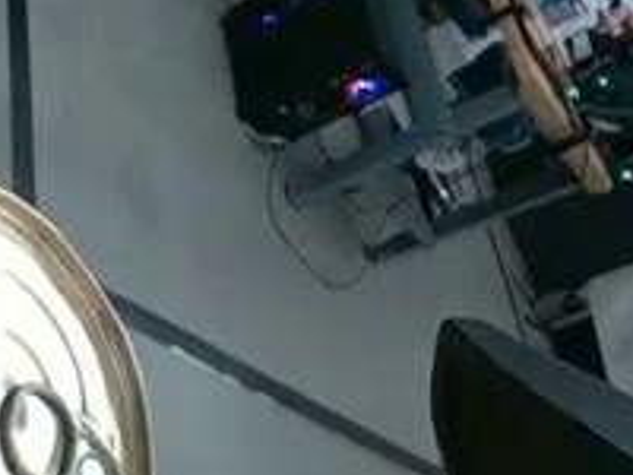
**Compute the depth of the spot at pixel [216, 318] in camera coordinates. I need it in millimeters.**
2530mm

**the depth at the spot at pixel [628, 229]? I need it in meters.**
5.038m

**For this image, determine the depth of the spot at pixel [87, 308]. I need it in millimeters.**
216mm

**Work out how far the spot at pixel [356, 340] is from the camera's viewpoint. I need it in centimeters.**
327.3cm

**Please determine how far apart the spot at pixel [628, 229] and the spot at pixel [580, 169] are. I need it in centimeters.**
180.7cm

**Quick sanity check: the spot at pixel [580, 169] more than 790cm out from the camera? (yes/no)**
No

